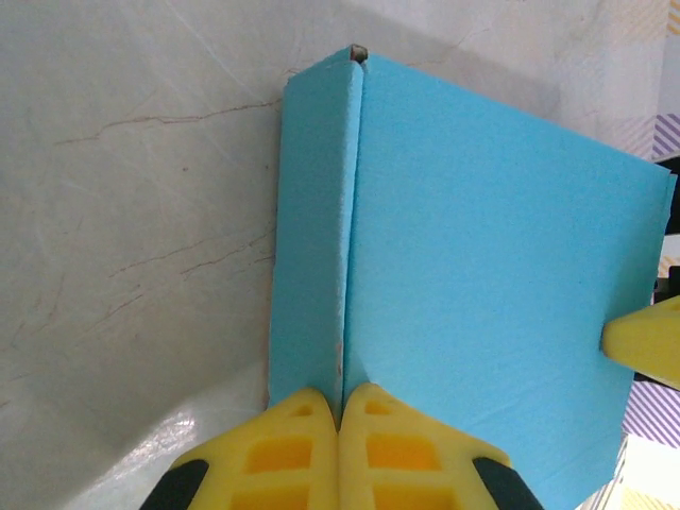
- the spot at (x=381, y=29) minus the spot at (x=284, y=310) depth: 0.9 in
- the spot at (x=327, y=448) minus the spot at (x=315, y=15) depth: -1.6 in
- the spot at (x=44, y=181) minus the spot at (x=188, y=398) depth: -1.0 in
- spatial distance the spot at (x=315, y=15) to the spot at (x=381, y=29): 1.1 in
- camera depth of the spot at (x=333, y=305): 3.5 in
